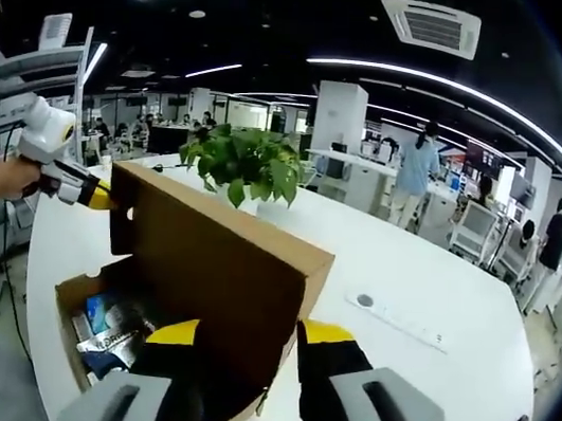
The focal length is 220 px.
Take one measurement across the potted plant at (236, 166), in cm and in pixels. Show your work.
Physical size ≈ 36.5 cm
Edge pixels: (180, 157), (301, 177)
Apparent size = √((301 - 180)² + (177 - 157)²) = 123 px
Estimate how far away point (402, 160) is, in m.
2.061
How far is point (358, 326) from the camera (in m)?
0.356
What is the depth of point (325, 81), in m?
4.555
